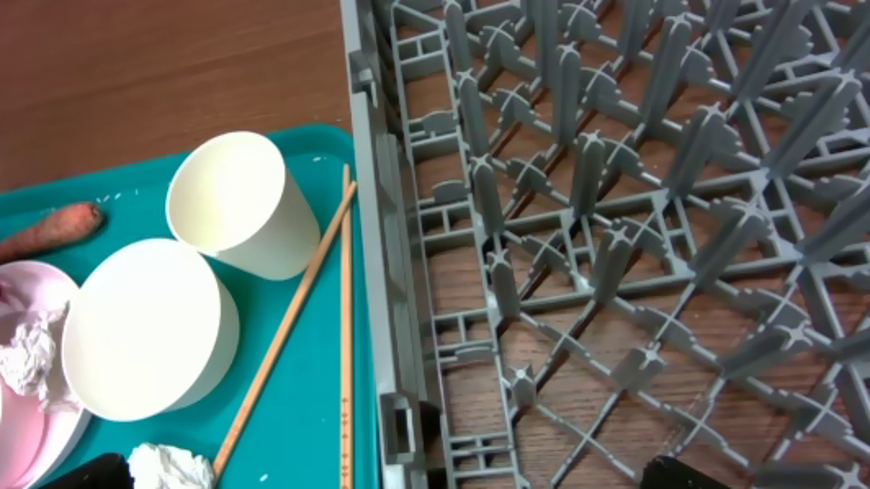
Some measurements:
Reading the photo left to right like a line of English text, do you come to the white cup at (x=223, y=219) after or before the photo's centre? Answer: Before
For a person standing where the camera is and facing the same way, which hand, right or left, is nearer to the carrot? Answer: Left
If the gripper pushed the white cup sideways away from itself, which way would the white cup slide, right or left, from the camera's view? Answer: Left
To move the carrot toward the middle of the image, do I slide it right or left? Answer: Right
